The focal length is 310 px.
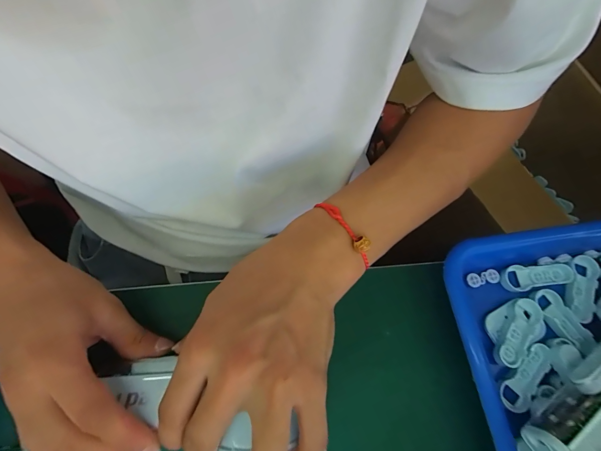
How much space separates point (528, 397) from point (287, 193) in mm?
209

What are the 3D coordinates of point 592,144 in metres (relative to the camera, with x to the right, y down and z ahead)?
(0.577, -0.161, 0.614)

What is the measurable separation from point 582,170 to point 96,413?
897mm

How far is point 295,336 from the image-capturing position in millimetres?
151

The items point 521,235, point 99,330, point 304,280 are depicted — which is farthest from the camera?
point 521,235

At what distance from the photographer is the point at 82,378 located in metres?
0.166

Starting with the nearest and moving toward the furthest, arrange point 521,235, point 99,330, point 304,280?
1. point 304,280
2. point 99,330
3. point 521,235

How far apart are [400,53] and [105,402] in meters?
0.234

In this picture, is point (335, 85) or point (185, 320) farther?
point (185, 320)

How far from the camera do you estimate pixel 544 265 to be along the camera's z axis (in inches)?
9.15

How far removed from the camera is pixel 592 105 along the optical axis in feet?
1.868

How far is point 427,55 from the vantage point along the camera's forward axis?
0.191 meters

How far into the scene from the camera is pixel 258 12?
0.136 m

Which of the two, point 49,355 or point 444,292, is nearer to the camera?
point 49,355

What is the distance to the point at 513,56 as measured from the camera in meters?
0.177

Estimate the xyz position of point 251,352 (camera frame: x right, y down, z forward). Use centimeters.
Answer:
(-2.3, 5.9, 14.4)

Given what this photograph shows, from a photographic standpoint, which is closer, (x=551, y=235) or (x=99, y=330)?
(x=99, y=330)

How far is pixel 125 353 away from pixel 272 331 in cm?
11.1

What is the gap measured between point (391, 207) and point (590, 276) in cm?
16.7

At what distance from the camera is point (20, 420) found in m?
0.165

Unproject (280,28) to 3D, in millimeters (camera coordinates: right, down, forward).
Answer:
(-9, -90, 142)

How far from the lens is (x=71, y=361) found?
0.167m

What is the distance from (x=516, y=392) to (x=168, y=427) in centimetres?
21.8
